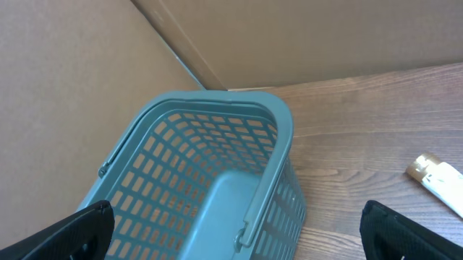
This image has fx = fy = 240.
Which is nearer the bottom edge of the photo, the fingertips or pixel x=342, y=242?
pixel x=342, y=242

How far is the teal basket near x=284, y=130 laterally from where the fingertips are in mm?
57 to the right

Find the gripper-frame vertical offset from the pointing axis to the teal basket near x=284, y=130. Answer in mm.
39 down

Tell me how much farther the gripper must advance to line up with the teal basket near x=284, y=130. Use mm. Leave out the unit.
157

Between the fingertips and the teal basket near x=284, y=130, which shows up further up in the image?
the teal basket near x=284, y=130

